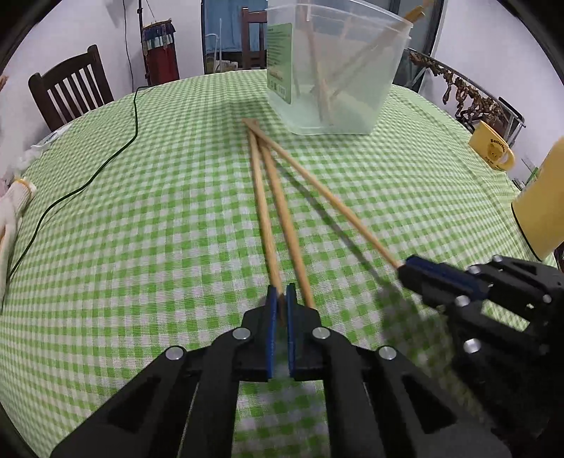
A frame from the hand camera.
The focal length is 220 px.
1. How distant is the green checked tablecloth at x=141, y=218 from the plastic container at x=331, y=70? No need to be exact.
233 millimeters
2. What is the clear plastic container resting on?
A checked tablecloth
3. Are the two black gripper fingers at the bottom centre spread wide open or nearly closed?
Nearly closed
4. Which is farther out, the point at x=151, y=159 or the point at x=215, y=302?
the point at x=151, y=159
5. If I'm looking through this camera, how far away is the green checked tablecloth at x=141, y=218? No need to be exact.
156 millimeters
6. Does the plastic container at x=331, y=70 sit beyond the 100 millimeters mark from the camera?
yes
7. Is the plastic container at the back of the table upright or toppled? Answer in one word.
Upright
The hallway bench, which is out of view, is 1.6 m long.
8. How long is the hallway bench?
The hallway bench is 1.6 m long.
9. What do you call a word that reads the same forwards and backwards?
A word that reads the same both ways is called a palindrome.
